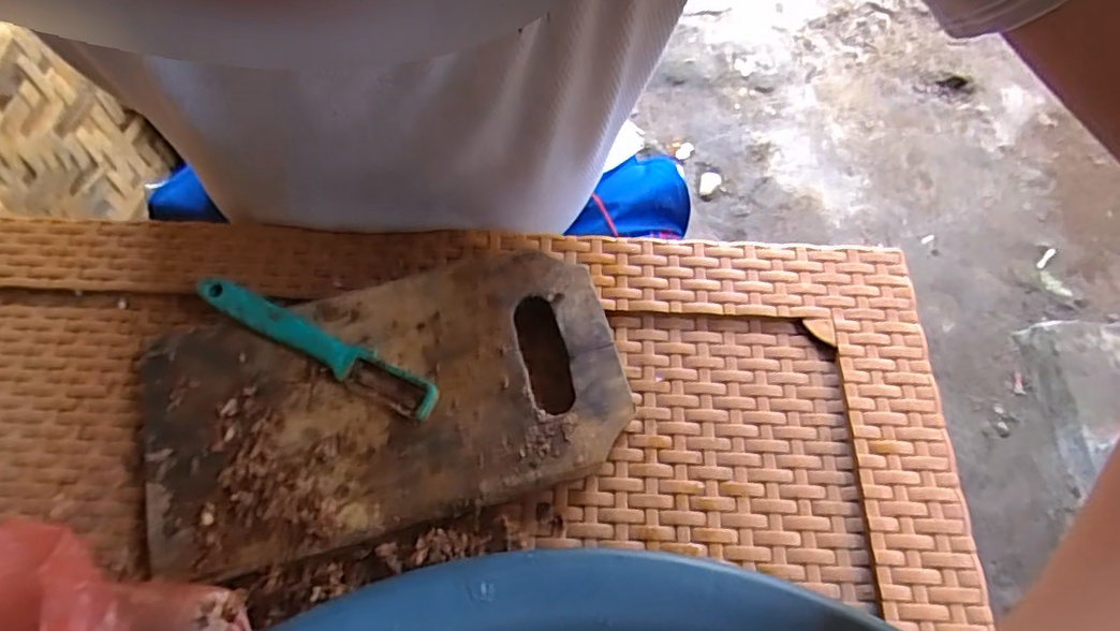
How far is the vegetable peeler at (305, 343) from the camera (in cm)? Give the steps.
Edges: (196, 284), (435, 406)
Real span ≈ 16.3 cm
Apparent span = √((435 − 196)² + (406 − 284)²) = 268 px
Focal length ≈ 630 px
Depth = focal length × real span / apparent span = 630 × 16.3 / 268 = 38.3 cm
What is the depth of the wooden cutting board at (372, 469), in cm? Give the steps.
Edges: (144, 473), (619, 354)
Real span ≈ 29.8 cm
Apparent span = √((619 − 144)² + (473 − 354)²) = 490 px
Depth = focal length × real span / apparent span = 630 × 29.8 / 490 = 38.3 cm
